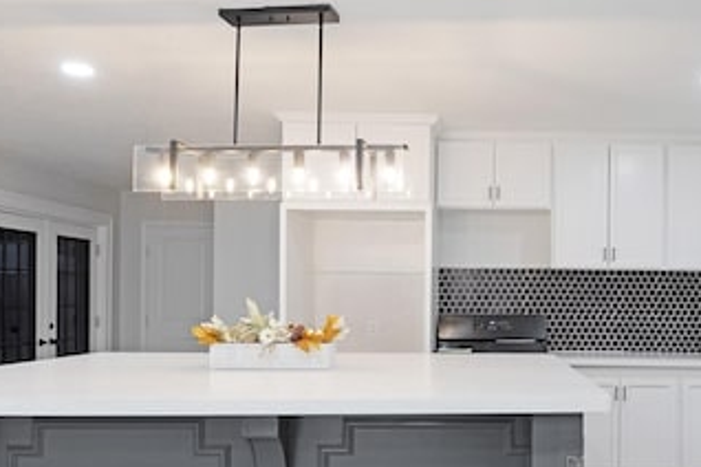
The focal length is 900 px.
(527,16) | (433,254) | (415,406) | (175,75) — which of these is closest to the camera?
(415,406)

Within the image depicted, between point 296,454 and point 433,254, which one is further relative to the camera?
point 433,254

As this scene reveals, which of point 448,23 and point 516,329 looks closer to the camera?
point 448,23

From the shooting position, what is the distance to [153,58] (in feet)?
13.7

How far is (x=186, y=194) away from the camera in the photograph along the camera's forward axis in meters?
3.46

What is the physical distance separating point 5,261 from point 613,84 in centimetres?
493

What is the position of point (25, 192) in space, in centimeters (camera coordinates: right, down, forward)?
(-244, -29, 732)

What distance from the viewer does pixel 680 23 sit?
3331 millimetres

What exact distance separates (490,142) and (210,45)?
2243 millimetres

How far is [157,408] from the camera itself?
7.61 ft

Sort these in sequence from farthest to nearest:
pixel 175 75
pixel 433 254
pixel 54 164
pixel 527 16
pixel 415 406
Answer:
pixel 54 164, pixel 433 254, pixel 175 75, pixel 527 16, pixel 415 406

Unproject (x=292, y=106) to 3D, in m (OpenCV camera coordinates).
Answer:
(-0.30, -0.68, 5.00)

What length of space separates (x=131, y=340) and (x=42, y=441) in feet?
20.2

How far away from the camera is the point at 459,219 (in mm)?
5980

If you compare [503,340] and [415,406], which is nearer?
[415,406]

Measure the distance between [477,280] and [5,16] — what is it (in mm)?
3322

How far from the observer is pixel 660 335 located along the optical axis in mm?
5788

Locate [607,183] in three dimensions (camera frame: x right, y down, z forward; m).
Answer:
(1.62, -0.32, 5.54)

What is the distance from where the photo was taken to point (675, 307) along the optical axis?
19.0 ft

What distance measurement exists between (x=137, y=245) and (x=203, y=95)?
4295 millimetres

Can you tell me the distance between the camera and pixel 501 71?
4117 millimetres

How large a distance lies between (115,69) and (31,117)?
1407mm

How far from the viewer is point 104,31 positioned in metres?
3.82
